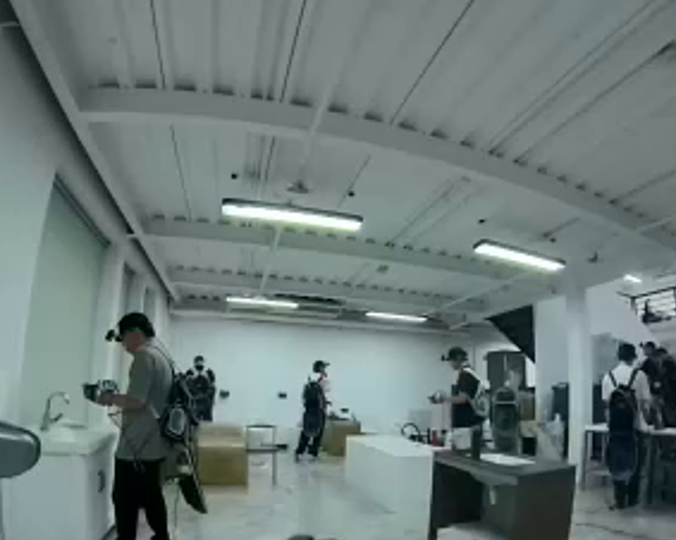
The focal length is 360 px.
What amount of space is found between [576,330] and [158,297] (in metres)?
6.09

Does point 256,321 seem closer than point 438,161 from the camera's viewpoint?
No

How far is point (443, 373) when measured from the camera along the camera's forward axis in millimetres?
5626

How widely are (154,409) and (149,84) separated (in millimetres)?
2053

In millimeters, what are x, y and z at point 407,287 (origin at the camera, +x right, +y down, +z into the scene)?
(1055, 256, 5542)

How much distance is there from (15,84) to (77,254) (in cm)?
173.9

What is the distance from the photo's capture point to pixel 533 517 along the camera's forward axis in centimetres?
149.2

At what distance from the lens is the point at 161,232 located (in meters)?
3.83

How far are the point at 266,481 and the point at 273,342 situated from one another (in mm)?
2107

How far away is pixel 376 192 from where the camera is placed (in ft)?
11.25

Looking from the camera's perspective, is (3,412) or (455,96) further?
(455,96)

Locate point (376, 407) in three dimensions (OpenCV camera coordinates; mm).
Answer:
(628, 2121, 5364)

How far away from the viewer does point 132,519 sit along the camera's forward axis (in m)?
1.60

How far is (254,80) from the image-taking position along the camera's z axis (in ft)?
7.24

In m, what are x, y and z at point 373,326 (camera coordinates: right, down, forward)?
(0.580, 0.881, 5.743)

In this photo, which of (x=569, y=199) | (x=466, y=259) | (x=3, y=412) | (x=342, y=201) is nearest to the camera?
(x=3, y=412)

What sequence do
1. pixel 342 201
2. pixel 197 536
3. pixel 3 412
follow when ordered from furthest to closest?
pixel 342 201
pixel 197 536
pixel 3 412

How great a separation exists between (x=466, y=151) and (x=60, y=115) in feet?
9.40

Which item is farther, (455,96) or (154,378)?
(455,96)

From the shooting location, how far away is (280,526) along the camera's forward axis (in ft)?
8.04

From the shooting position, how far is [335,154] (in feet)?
9.59

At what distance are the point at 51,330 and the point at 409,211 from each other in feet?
11.19

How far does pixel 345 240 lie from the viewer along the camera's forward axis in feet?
14.35
